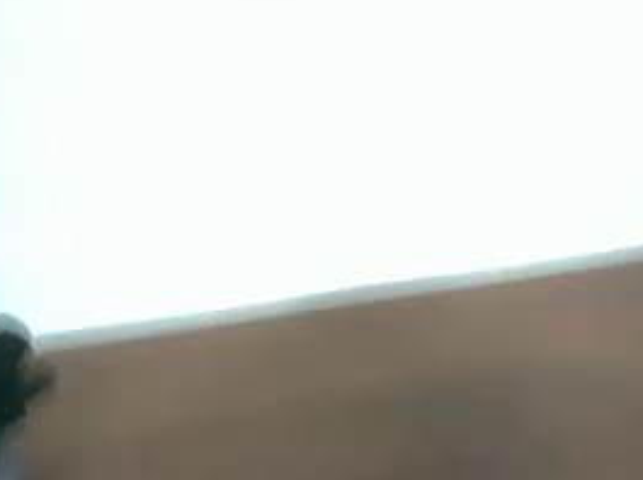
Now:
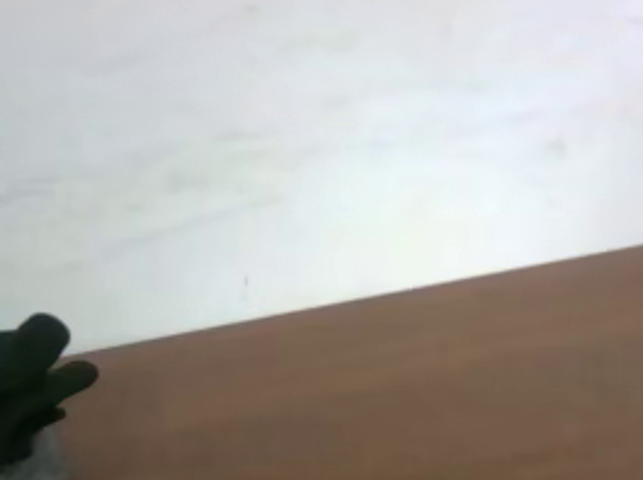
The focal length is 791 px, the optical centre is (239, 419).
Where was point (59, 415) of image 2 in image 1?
[19, 414]
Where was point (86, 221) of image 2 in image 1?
[47, 219]
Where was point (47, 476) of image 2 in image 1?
[8, 476]
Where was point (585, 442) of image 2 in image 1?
[491, 459]
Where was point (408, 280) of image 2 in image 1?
[349, 283]
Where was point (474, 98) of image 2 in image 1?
[418, 120]
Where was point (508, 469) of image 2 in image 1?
out of view
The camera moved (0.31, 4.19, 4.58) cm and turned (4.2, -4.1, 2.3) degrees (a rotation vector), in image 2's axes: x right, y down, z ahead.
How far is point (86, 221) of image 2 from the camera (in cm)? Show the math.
Match in image 1: (47, 219)
Lens distortion: small
With the camera's turn undone = (47, 219) rotated by (-4.2, 4.1, -2.3) degrees = (102, 289)
Parallax in y = 289 - 221 = 68 px
Pixels from centre = 289 - 419 = -130 px
Depth = (focal length · move down - pixels from centre · move ahead) / parallax = (791 · 4.19 - (-130) · 4.58) / 68 = (3314.29 - (-595.4)) / 68 = 3909.69 / 68 = 57.5 cm
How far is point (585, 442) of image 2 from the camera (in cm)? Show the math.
Match in image 1: (491, 459)
Lens distortion: small
With the camera's turn undone = (491, 459) rotated by (-4.2, 4.1, -2.3) degrees = (559, 508)
Parallax in y = 508 - 442 = 66 px
Pixels from centre = 508 - 419 = 89 px
Depth = (focal length · move down - pixels from centre · move ahead) / parallax = (791 · 4.19 - 89 · 4.58) / 66 = (3314.29 - 407.62) / 66 = 2906.67 / 66 = 44.0 cm
